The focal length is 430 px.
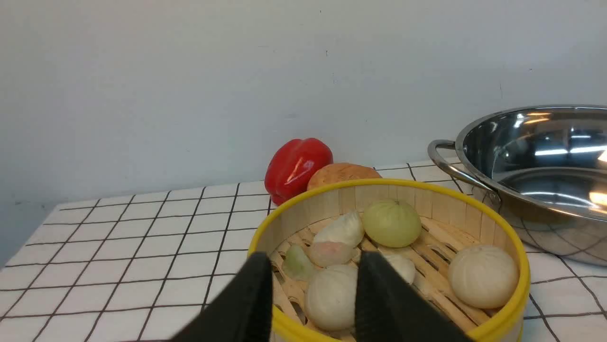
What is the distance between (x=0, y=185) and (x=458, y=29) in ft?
2.127

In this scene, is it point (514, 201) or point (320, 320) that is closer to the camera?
point (320, 320)

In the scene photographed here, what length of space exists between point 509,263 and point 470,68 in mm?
331

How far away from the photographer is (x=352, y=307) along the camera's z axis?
11.70 inches

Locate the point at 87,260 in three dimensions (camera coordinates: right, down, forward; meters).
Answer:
(-0.231, 0.089, 0.456)

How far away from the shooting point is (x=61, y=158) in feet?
1.914

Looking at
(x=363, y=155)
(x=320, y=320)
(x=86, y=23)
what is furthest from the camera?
(x=363, y=155)

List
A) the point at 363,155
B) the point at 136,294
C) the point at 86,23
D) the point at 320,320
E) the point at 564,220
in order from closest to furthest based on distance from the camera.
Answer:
the point at 320,320
the point at 564,220
the point at 136,294
the point at 86,23
the point at 363,155

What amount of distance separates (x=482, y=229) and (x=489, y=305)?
0.285ft

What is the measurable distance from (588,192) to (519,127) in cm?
10.9

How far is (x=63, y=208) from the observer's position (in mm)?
573

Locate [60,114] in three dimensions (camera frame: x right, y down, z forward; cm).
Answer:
(-31.6, -8.0, 55.6)

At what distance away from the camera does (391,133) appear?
1.949 feet

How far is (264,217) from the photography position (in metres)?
0.514

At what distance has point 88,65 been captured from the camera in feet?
1.739

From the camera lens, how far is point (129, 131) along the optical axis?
0.571 metres

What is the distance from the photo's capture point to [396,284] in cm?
9.5

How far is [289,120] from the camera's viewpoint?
57.5 cm

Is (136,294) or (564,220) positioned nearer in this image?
(564,220)

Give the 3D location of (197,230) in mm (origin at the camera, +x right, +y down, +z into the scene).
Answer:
(-126, 63, 501)

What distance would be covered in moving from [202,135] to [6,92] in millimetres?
246

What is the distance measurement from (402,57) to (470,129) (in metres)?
0.127
